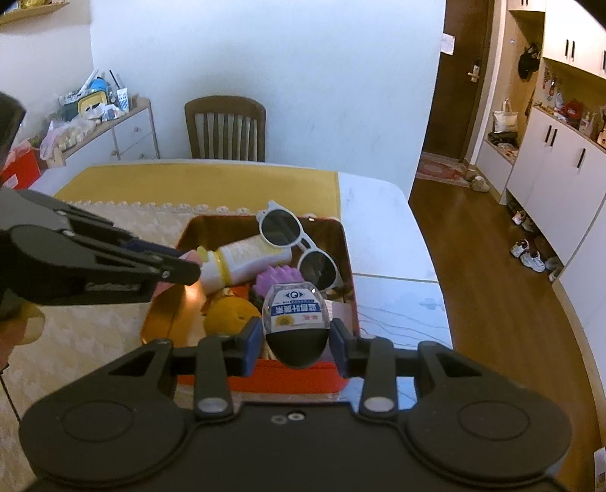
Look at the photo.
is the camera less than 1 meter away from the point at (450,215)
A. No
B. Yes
A. No
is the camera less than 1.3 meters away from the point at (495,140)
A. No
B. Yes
A. No
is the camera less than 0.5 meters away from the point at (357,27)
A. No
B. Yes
A. No
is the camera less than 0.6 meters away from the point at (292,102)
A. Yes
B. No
B. No
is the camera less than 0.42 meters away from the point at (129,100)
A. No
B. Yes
A. No
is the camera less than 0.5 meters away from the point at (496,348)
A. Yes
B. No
B. No
